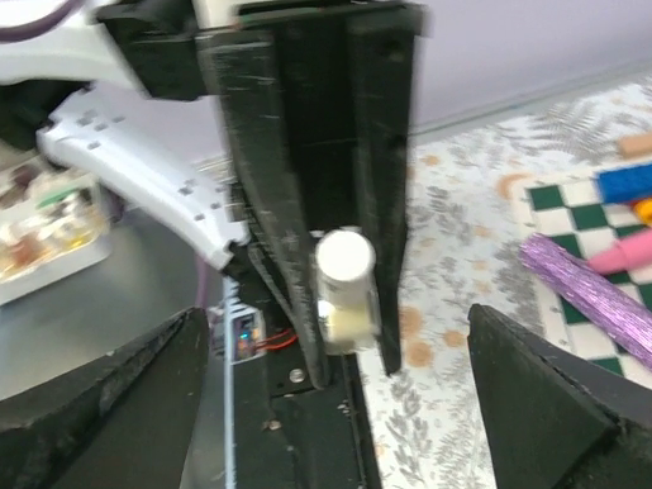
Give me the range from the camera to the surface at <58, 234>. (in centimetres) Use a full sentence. The range from the camera to the surface at <58, 234> is 75.2 centimetres.
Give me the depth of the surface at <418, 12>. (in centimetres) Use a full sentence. From where the picture was taken, the surface at <418, 12> is about 18.0 centimetres away.
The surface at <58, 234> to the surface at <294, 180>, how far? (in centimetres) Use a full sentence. Measured point to point, the surface at <58, 234> and the surface at <294, 180> are 66.2 centimetres apart.
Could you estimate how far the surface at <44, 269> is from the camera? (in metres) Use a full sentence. The surface at <44, 269> has a depth from the camera of 0.743 metres.
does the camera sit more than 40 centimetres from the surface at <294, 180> no
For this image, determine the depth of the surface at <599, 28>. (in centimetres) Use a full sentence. The surface at <599, 28> sits 73.9 centimetres from the camera.
